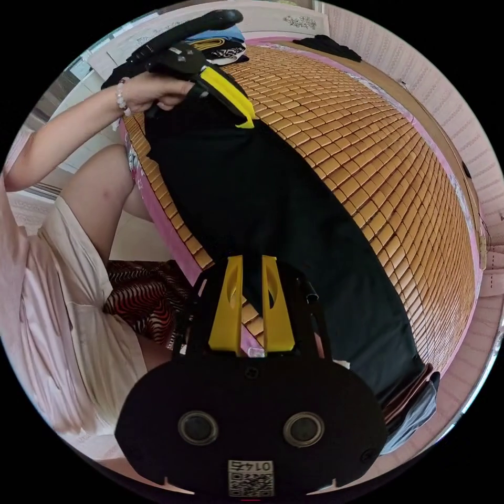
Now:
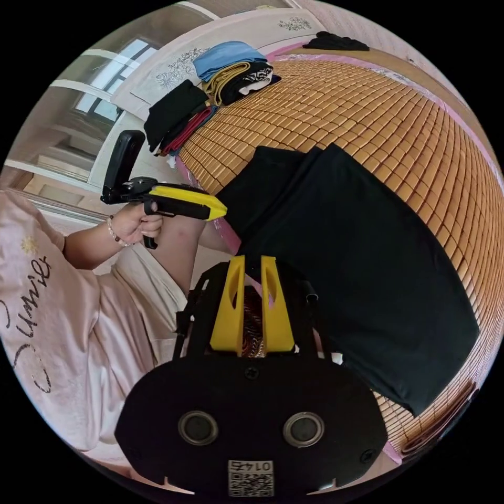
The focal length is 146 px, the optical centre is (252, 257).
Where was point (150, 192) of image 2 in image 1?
moved
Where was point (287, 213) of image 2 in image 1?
[204, 171]
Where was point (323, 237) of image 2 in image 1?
[234, 194]
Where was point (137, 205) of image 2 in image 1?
moved
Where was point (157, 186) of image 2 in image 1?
moved
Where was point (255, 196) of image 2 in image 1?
[178, 155]
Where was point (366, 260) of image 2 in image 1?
[275, 218]
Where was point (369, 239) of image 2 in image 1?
[281, 199]
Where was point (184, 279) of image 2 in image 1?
[103, 242]
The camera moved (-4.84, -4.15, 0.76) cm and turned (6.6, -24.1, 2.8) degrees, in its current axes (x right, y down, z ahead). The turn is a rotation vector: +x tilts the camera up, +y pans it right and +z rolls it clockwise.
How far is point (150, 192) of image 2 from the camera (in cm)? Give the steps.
Same point in image 1: it moved, so can't triangulate
Estimated depth: about 15.4 cm
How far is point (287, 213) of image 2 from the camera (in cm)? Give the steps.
Same point in image 1: (204, 171)
Lens distortion: too large to triangulate
Estimated depth: about 23.5 cm
